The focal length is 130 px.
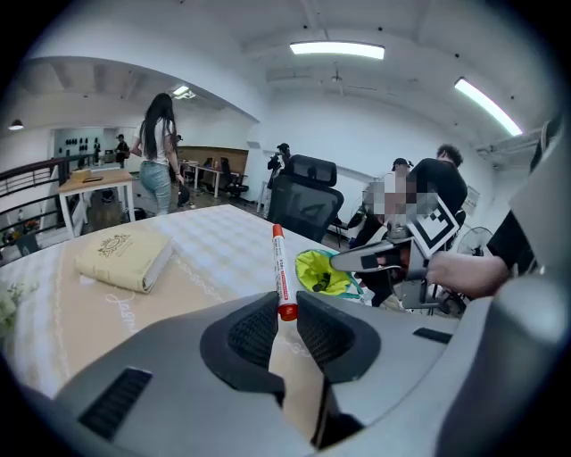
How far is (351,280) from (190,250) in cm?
40.5

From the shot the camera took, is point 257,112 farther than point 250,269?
Yes

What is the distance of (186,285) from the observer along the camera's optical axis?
239 mm

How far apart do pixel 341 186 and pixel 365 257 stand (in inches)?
113.36

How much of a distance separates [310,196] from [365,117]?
281.2 centimetres

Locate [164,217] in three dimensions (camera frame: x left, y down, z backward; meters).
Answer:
(0.495, -0.041, -0.447)

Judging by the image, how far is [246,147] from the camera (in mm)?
3219

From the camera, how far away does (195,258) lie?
32.0 cm

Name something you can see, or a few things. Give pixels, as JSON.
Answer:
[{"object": "pen", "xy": [280, 266]}]

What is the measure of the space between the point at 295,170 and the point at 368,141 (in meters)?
2.489

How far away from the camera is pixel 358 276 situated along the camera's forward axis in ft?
0.681

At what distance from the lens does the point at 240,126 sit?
3.116 m

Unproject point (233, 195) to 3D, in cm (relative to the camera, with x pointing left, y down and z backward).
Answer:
(140.3, -88.0, -350.0)

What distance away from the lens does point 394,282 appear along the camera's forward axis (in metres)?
0.166

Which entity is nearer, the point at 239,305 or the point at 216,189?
the point at 239,305

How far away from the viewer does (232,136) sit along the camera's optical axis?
10.720 feet

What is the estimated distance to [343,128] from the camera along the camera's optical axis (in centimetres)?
232.9
